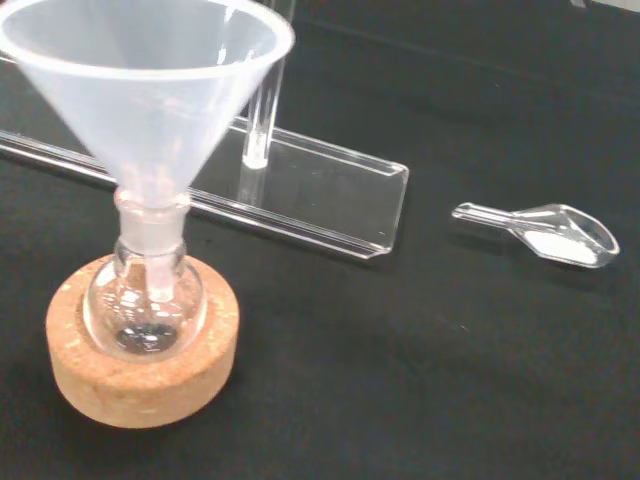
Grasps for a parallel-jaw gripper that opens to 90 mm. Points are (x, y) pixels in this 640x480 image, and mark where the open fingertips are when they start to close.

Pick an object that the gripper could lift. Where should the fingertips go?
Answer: [[529, 205], [543, 266]]

